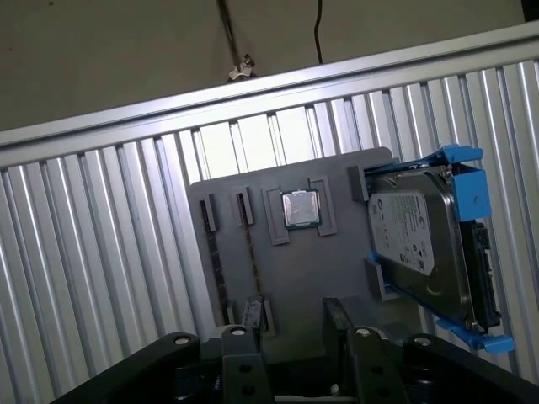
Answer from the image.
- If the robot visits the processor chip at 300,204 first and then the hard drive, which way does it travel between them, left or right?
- right
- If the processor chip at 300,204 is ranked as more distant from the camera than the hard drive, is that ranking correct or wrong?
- correct
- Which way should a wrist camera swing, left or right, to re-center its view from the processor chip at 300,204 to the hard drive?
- right
